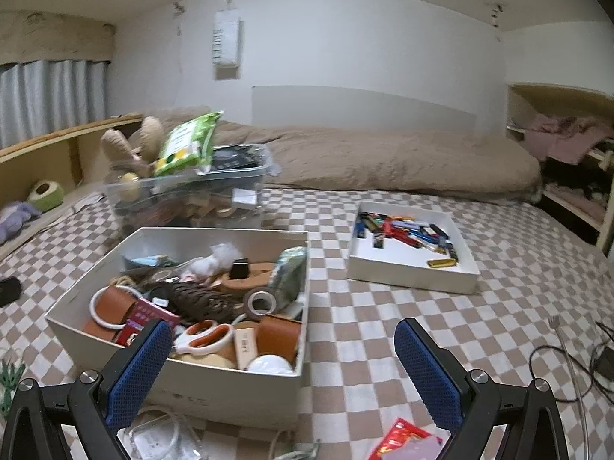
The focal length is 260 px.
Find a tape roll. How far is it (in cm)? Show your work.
Position in the image: (259, 301)
Edge pixels: (244, 310), (273, 294)
Span in pixels = √((273 − 244)² + (310 − 294)²) = 33 px
Real span ≈ 3.8 cm
Distance = focal length × real span / span in pixels = 260 × 3.8 / 33 = 29.9 cm
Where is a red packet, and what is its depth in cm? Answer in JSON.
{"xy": [402, 431], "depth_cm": 20.8}
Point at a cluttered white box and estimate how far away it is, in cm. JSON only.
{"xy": [242, 398], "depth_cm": 19.8}
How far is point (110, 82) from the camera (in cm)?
106.7
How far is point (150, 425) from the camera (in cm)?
21.5
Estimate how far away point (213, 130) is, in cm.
48.8
